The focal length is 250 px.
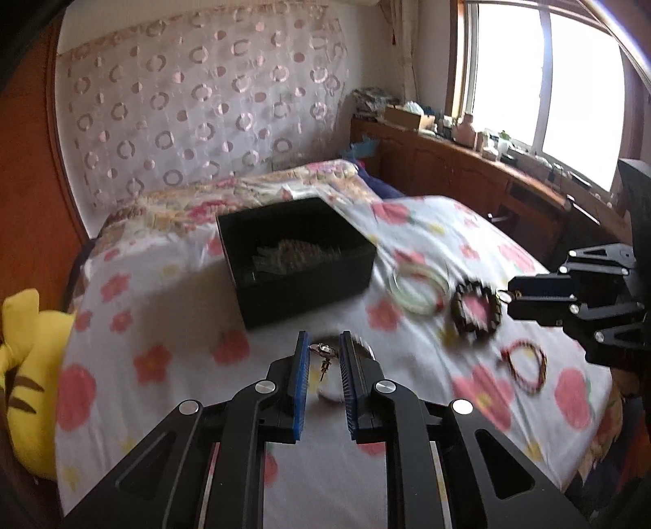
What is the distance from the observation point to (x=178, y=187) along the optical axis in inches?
65.19

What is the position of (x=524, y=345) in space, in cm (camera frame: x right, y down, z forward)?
(21.4, 7.3, 19.7)

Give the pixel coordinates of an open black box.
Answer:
(295, 261)

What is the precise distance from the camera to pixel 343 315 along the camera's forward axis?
0.756ft

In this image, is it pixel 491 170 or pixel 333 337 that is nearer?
pixel 333 337

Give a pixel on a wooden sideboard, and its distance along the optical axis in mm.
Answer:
(468, 171), 1193 mm

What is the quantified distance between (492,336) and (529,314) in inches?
4.00

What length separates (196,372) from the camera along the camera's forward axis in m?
0.18

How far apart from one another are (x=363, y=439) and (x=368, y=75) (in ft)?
8.30

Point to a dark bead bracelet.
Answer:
(477, 311)

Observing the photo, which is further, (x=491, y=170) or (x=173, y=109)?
(x=173, y=109)

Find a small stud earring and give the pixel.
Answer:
(322, 353)

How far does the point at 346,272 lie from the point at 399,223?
7.68 inches

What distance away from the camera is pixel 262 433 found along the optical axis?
0.06m

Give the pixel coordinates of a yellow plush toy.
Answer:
[29,366]

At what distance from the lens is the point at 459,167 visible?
1234 millimetres

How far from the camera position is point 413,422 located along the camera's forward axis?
6.0 cm

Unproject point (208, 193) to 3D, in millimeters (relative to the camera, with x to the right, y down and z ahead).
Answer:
(-582, -416, 1104)

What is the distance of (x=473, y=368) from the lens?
18.5 cm

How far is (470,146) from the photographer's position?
1.31 metres

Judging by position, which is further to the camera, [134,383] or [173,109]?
[173,109]

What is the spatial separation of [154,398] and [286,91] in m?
2.10
